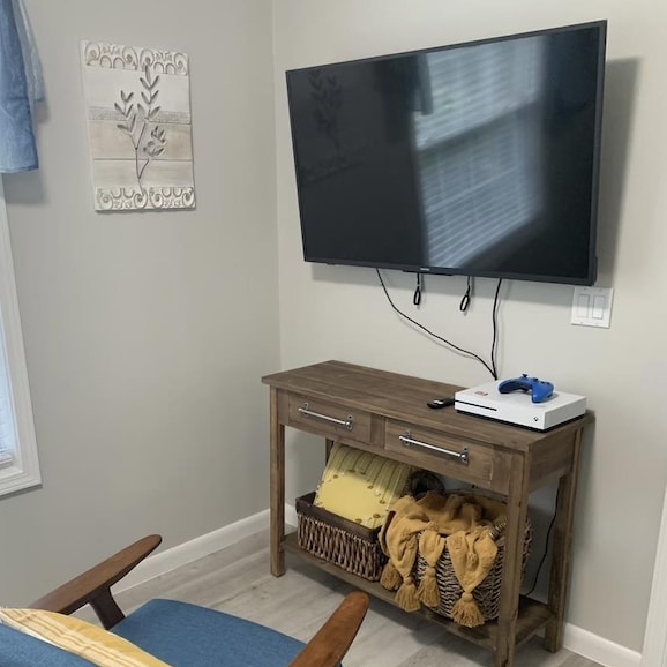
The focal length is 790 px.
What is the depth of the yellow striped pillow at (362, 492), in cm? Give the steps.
Edges: (325, 466), (404, 494)
True span ≈ 29.3 cm
Apparent span = √((404 - 325)² + (494 - 466)²) = 84 px
Depth = focal length × true span / apparent span = 790 × 29.3 / 84 = 275.6 cm
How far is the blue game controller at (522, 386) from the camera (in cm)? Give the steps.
Edges: (500, 381), (553, 395)
True span ≈ 16.0 cm
Apparent span = √((553 - 500)² + (395 - 381)²) = 55 px
Depth = focal length × true span / apparent span = 790 × 16.0 / 55 = 229.8 cm
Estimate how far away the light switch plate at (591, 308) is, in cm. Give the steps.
Edges: (571, 308), (612, 308)
True span ≈ 11.9 cm
Apparent span = 612 - 571 = 41 px
Depth = focal length × true span / apparent span = 790 × 11.9 / 41 = 229.3 cm
